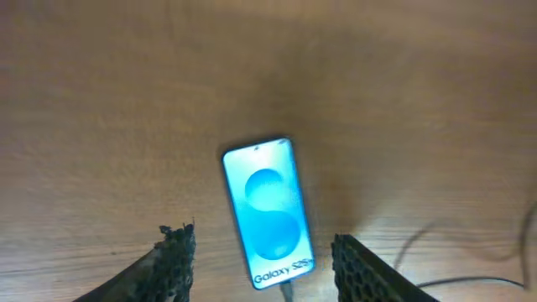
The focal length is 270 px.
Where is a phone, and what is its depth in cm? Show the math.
Position in the image: (260, 167)
Edge pixels: (255, 144), (285, 280)
Span in the image = √((285 - 255)² + (280 - 144)²) = 139 px
Physical span ≈ 15.6 cm
Depth = focal length × physical span / span in the image = 270 × 15.6 / 139 = 30.3 cm
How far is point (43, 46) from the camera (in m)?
0.24
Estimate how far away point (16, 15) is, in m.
0.23
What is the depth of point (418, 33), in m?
0.34
